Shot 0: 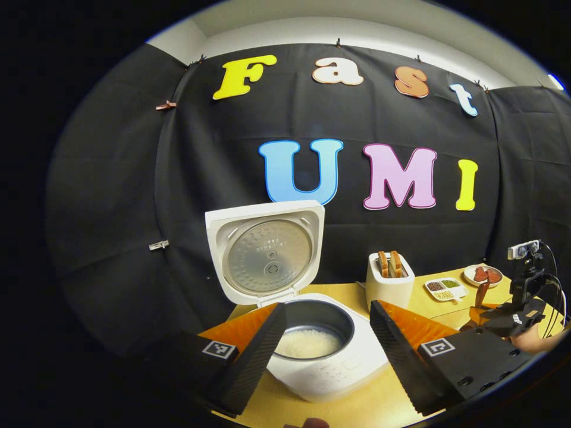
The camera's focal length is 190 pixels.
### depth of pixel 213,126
Close to 29 inches.

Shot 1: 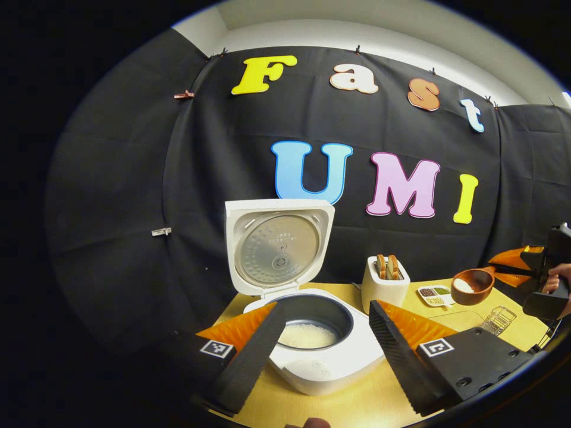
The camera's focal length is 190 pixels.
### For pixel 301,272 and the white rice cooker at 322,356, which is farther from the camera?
That's pixel 301,272.

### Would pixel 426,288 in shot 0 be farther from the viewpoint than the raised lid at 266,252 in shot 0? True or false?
True

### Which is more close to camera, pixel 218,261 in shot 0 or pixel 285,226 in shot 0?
Looks like pixel 218,261 in shot 0.

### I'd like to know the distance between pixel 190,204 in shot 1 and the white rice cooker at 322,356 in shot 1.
32 inches

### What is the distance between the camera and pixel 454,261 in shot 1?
I'd say 27 inches.

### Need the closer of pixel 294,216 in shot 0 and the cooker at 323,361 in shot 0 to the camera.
The cooker at 323,361 in shot 0 is nearer.

